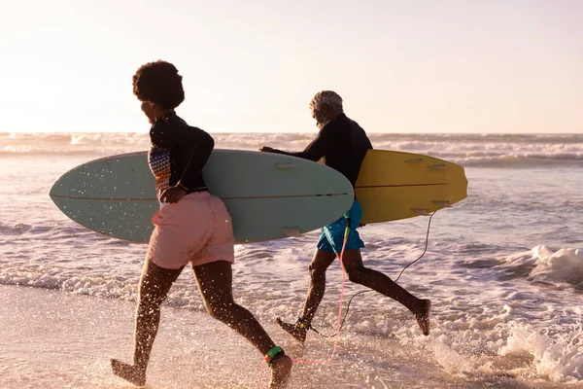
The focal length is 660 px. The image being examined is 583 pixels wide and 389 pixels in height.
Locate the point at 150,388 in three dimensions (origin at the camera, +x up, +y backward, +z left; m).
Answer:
(-0.97, -3.32, 0.71)

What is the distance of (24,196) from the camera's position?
11.5 meters

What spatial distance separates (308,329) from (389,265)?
7.87 feet

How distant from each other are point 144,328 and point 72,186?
4.04 feet

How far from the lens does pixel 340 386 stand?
3406mm

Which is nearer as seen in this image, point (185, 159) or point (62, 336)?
point (185, 159)

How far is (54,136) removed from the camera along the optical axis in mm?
45562

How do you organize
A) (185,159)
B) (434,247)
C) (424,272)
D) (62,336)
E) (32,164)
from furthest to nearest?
(32,164), (434,247), (424,272), (62,336), (185,159)

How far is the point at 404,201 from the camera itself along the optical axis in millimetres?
4371

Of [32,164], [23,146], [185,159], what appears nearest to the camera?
[185,159]

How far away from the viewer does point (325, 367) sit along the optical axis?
3715mm

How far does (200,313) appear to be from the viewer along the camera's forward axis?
4762 millimetres

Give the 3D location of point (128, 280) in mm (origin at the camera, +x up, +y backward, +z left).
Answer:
(-738, -5707, 1397)

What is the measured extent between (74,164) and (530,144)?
71.8 ft

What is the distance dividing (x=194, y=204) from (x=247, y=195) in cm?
64

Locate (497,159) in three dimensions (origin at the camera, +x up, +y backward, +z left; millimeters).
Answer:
(1271, -23812, -7363)

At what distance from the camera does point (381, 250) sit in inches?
279

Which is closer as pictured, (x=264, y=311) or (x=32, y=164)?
(x=264, y=311)

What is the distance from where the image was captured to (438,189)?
443 centimetres

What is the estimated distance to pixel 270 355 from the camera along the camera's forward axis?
288cm

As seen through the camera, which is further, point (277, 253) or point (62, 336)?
point (277, 253)

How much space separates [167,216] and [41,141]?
1582 inches

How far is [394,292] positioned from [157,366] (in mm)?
1410
